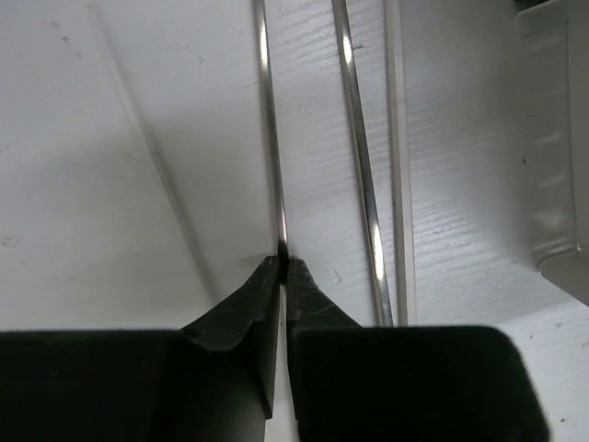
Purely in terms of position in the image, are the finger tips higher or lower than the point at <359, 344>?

higher

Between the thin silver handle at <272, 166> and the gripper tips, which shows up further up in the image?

the thin silver handle at <272, 166>

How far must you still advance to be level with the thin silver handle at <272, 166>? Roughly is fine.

2 centimeters

